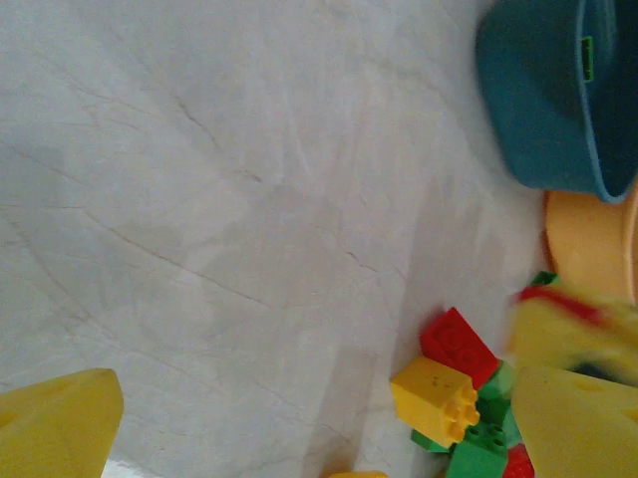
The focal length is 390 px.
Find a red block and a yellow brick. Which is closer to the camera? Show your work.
Red block: pixel (451, 343), depth ~ 25.6 cm
Yellow brick: pixel (435, 395), depth ~ 22.6 cm
Depths: 22.6 < 25.6
Closer to the camera: yellow brick
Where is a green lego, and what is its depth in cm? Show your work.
Position in the image: (479, 457)
Edge pixels: (455, 450), (506, 450)
Size in the image = 506 - 455 = 51 px
Actual size ~ 3.3 cm
Distance from the camera = focal length * actual size / size in the image = 390 * 3.3 / 51 = 25.2 cm
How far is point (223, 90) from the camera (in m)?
0.159
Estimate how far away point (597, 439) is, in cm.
6.7
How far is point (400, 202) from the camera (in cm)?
23.1
